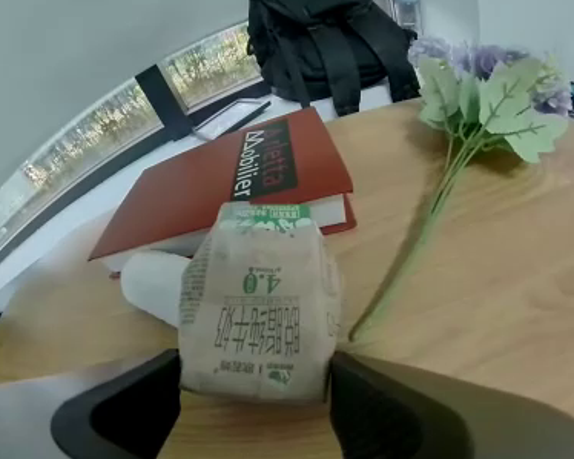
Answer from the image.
Is the point at (x=324, y=335) nearer than 200mm to the camera or not? Reply YES or NO.
=> YES
What's the distance from my viewpoint to the wrapper at (x=260, y=304)? Use millimetres.
=> 98
How far is the point at (x=382, y=355) from the point at (x=207, y=326)? Use millimetres.
=> 90
